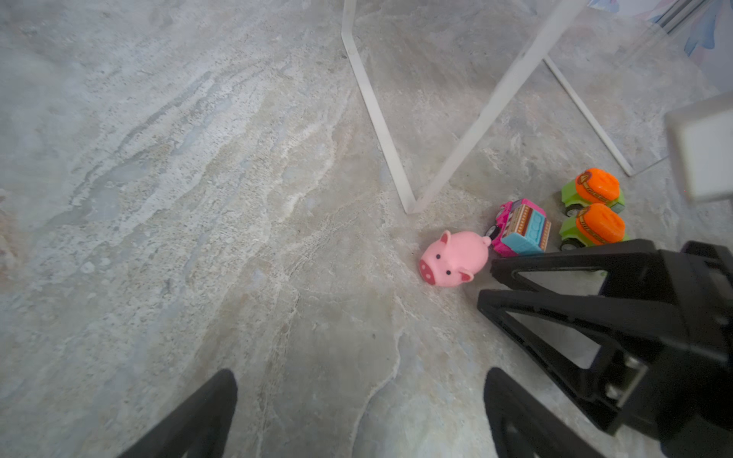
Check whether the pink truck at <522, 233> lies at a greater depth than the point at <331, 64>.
No
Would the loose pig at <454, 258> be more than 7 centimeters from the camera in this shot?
Yes
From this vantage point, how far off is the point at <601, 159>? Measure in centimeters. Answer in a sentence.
The distance from the camera to the point at <601, 159> is 29.1 centimeters.
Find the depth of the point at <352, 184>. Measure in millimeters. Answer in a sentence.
The estimated depth of the point at <352, 184> from the camera is 199 millimeters.
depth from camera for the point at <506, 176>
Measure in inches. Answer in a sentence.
Measured from the camera, the point at <506, 176> is 9.6 inches away.
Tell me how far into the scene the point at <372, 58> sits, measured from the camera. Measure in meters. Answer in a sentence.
The camera sees the point at <372, 58> at a depth of 0.268 meters.
